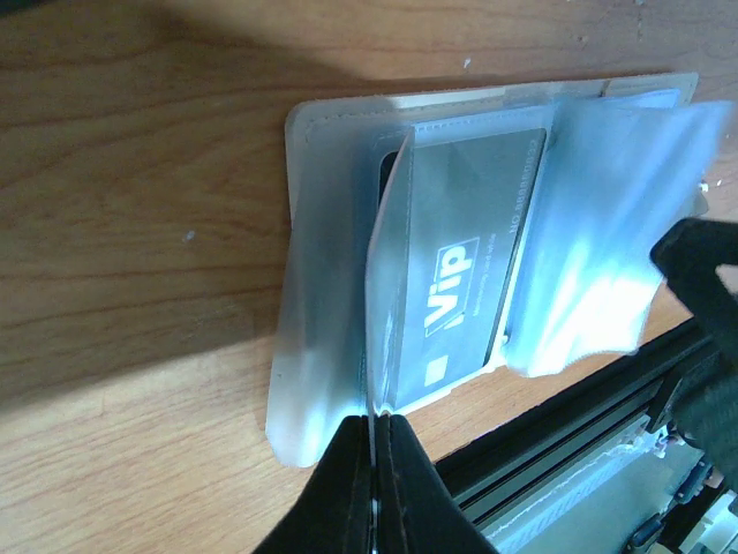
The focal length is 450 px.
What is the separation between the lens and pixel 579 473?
328mm

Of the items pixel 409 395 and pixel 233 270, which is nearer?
pixel 233 270

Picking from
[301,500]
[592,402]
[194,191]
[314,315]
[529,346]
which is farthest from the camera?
[592,402]

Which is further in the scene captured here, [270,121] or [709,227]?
[709,227]

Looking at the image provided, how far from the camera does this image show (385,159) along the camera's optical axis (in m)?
0.102

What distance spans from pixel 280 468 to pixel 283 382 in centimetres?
3.5

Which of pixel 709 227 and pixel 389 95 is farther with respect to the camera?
pixel 709 227

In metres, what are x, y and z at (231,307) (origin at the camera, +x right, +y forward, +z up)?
(-0.030, 0.100, -0.006)

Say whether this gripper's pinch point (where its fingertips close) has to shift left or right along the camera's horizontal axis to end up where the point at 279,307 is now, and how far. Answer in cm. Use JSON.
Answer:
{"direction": "left", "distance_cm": 2.2}

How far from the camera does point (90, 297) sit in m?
0.082

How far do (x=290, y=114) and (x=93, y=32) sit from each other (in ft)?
0.111

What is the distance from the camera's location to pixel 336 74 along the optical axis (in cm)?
8.9

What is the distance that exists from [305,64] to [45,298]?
6.3 cm

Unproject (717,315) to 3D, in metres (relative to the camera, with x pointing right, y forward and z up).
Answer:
(0.101, 0.128, -0.011)

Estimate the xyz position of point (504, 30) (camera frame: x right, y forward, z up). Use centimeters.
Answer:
(3.4, 10.8, 6.0)

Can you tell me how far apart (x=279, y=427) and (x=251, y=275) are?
0.049 meters

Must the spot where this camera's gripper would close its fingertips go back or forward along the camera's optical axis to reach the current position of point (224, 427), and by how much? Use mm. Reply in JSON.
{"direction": "forward", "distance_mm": 20}

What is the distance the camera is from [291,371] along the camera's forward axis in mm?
116

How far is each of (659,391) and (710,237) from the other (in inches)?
11.70

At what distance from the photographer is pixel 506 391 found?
20.0cm

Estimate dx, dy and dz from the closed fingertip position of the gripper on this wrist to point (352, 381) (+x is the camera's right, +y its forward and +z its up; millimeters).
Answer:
(-5, 33, 6)

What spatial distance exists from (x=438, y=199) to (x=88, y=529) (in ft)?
0.375

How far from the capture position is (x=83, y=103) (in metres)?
0.068

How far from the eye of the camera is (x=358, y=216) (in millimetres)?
105

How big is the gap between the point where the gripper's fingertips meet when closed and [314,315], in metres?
0.033

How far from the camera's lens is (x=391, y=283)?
0.117m

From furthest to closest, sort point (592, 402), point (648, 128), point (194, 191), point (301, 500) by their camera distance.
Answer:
point (592, 402), point (648, 128), point (194, 191), point (301, 500)
